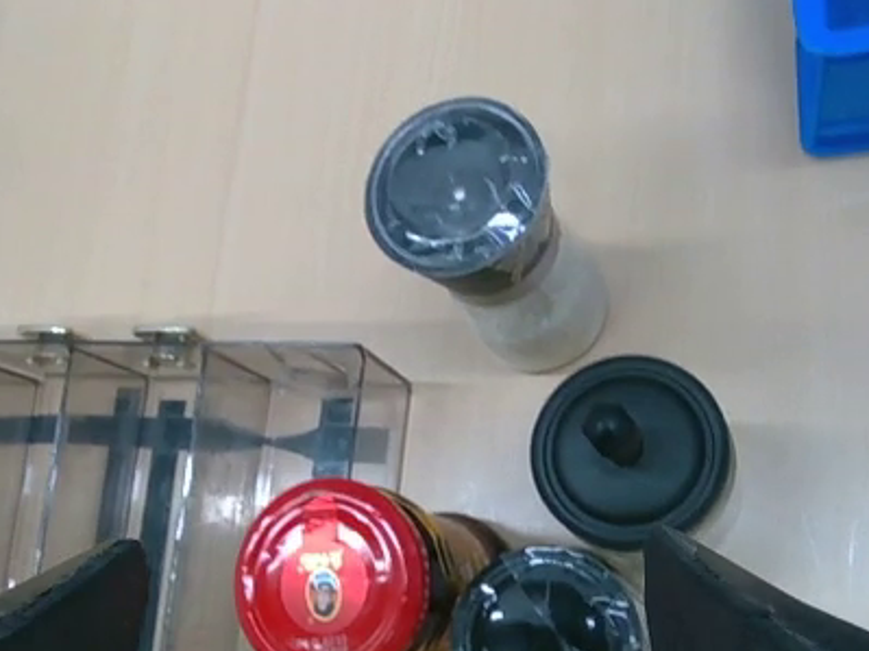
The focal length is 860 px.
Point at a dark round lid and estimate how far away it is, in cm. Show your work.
Pixel: (632, 440)
Opposite edges: (535, 483), (725, 417)
Apparent size = √((725 - 535)² + (483 - 417)²) = 201 px
Physical size ≈ 6.1 cm
Depth = focal length · physical size / apparent size = 860 · 6.1 / 201 = 26.1 cm
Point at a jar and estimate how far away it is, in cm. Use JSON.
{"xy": [458, 207], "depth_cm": 27.5}
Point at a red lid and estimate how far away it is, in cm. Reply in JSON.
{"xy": [334, 556], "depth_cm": 26.2}
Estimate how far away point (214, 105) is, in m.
0.489
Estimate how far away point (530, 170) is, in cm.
26.9
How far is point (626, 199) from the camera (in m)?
0.392
